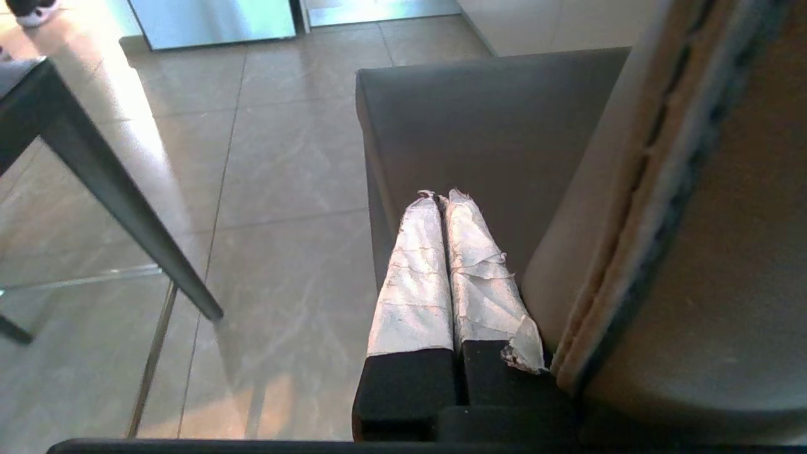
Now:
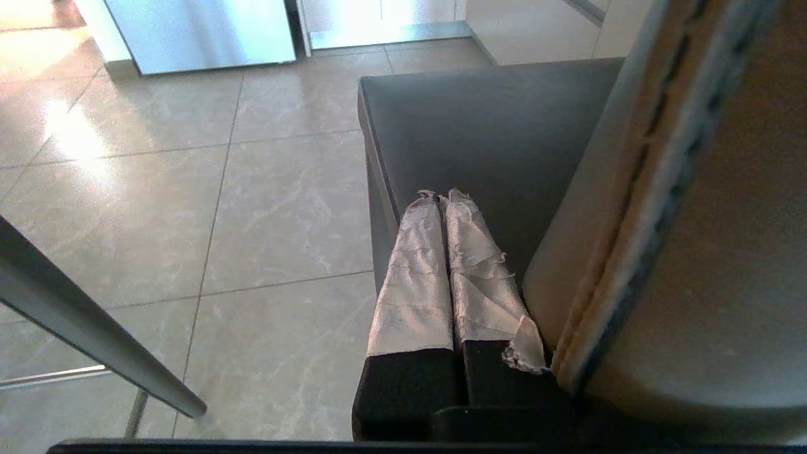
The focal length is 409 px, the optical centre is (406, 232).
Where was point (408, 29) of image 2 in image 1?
[400, 7]
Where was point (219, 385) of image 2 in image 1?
[233, 297]
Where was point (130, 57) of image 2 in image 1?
[141, 33]
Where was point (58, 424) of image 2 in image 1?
[98, 327]
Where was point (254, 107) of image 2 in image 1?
[258, 76]
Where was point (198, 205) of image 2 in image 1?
[210, 158]
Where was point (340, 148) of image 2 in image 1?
[337, 110]
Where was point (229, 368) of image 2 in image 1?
[241, 285]
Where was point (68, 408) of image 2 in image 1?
[106, 316]
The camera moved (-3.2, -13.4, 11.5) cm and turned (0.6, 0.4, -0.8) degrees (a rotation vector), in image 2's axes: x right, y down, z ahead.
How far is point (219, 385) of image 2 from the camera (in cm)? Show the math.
In image 1: (233, 297)
Lens distortion: small
With the camera's turn undone = (233, 297) rotated by (-0.6, -0.4, 0.8) degrees = (228, 299)
Disparity in y = 299 − 385 = -86 px
Pixels from centre = 299 − 232 = 67 px
Depth = (focal length × move down − pixels from centre × move ahead) ÷ disparity = (409 × (-13.4) − 67 × 11.5) ÷ (-86) = (-5480.6 − 770.5) ÷ (-86) = -6251.1 ÷ (-86) = 72.7 cm
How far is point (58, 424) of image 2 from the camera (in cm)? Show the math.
In image 1: (98, 327)
Lens distortion: small
With the camera's turn undone = (98, 327) rotated by (-0.6, -0.4, 0.8) degrees = (91, 328)
Disparity in y = 328 − 424 = -96 px
Pixels from centre = 328 − 232 = 96 px
Depth = (focal length × move down − pixels from centre × move ahead) ÷ disparity = (409 × (-13.4) − 96 × 11.5) ÷ (-96) = (-5480.6 − 1104) ÷ (-96) = -6584.6 ÷ (-96) = 68.6 cm
